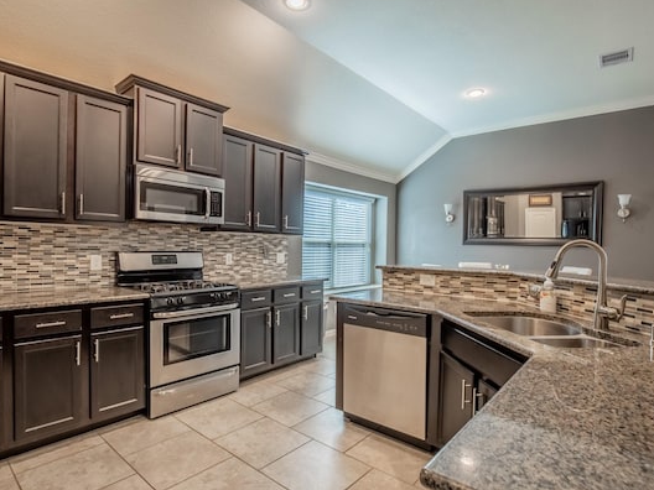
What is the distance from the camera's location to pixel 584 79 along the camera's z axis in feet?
12.6

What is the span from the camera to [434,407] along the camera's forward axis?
7.61 feet

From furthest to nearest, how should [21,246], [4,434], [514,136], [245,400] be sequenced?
[514,136] → [245,400] → [21,246] → [4,434]

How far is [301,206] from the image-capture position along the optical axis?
4343 mm

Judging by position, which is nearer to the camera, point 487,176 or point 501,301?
point 501,301

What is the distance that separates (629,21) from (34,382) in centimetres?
478

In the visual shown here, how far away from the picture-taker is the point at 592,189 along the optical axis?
4.53 meters

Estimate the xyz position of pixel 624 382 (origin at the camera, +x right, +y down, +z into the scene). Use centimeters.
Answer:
(85, 39, 110)

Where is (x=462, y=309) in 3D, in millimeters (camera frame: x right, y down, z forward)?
(825, 396, 2316)

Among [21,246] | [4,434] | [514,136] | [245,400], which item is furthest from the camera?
[514,136]

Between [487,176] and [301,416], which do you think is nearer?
[301,416]

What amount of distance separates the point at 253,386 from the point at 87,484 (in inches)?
61.9

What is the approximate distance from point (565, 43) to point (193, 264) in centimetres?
379

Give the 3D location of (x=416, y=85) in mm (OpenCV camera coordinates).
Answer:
(954, -1698, 4003)

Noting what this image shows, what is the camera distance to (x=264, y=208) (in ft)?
12.9

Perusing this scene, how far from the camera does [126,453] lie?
229 centimetres

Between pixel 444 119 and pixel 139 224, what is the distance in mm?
3996

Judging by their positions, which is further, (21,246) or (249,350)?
(249,350)

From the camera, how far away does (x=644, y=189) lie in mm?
4243

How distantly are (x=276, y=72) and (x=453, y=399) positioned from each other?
9.71 ft

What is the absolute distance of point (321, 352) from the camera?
4421 mm

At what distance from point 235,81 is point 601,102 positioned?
161 inches

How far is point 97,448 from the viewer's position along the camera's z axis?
7.67 feet
